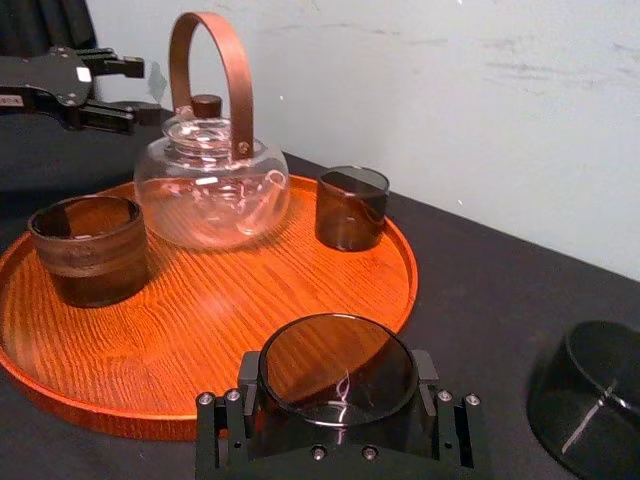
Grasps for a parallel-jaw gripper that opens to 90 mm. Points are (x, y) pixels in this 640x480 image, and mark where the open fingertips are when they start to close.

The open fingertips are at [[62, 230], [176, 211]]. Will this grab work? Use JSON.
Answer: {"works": false, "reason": "slips"}

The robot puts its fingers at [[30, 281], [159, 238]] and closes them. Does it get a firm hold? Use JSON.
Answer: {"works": true}

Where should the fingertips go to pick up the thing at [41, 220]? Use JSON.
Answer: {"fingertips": [[25, 265], [159, 237]]}

